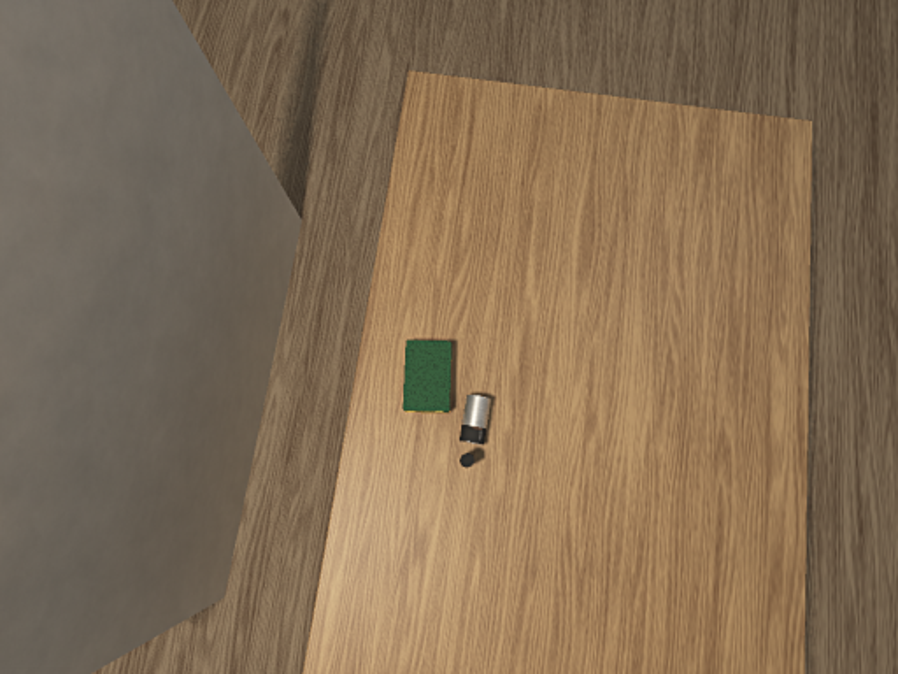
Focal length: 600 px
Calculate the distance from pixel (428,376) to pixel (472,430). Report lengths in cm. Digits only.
9.1
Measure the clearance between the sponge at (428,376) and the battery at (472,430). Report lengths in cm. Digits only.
1.9
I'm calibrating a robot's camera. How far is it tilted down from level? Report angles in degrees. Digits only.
78
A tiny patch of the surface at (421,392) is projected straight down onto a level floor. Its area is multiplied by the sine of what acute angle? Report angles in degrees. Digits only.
90
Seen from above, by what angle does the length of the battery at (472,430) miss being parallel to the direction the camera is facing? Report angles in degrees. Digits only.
10
